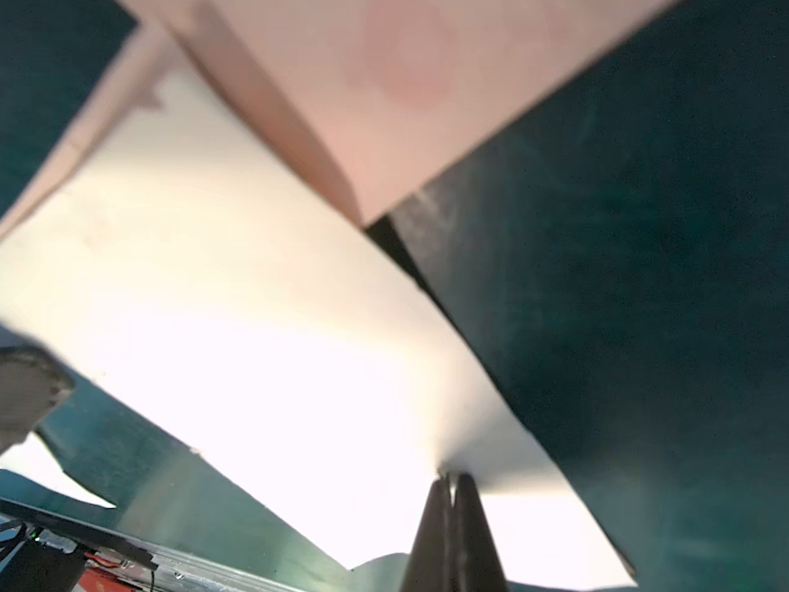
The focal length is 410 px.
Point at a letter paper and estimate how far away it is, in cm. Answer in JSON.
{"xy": [270, 375], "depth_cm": 8.5}
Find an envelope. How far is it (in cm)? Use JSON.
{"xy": [403, 56], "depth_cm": 3.9}
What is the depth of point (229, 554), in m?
0.263
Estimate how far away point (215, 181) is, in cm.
5.4
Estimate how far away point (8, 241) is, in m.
0.074
